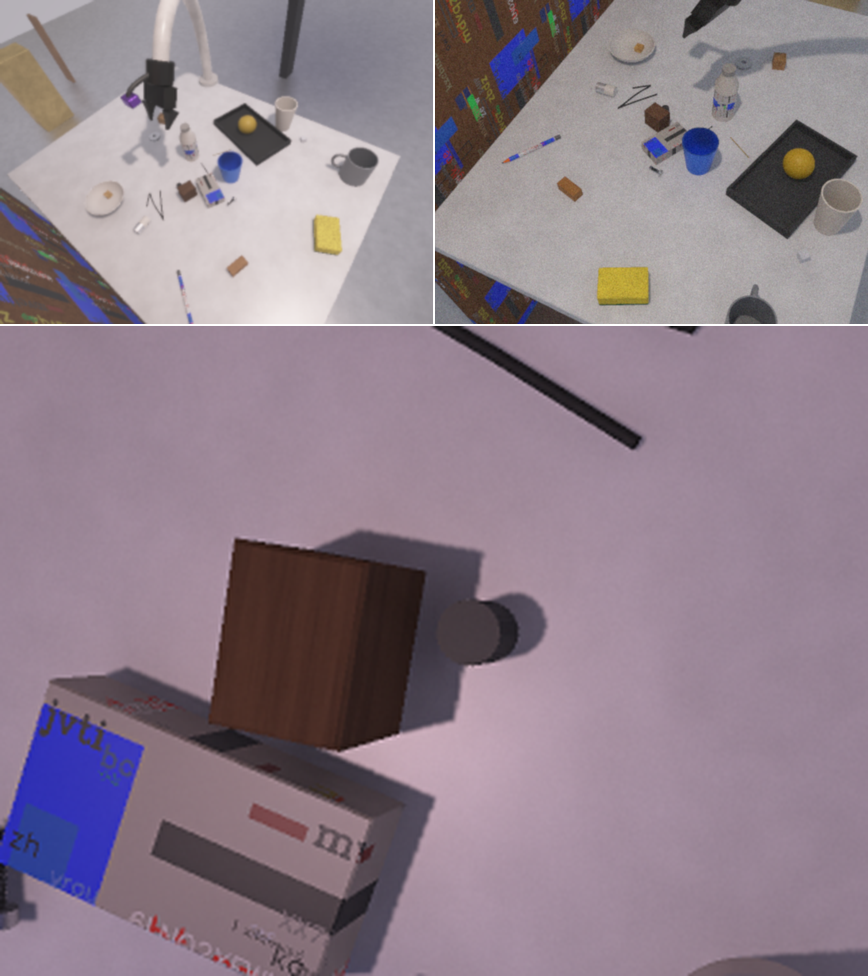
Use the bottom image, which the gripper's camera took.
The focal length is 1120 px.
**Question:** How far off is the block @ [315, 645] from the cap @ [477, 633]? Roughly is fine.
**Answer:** 4cm

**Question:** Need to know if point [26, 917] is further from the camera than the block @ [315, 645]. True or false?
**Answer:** True

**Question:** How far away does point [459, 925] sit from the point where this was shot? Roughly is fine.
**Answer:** 33cm

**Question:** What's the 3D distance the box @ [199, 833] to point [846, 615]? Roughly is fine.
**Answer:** 19cm

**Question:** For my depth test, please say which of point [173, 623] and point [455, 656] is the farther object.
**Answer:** Point [173, 623]

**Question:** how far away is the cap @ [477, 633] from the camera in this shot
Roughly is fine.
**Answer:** 30cm

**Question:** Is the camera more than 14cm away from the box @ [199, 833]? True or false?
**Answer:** True

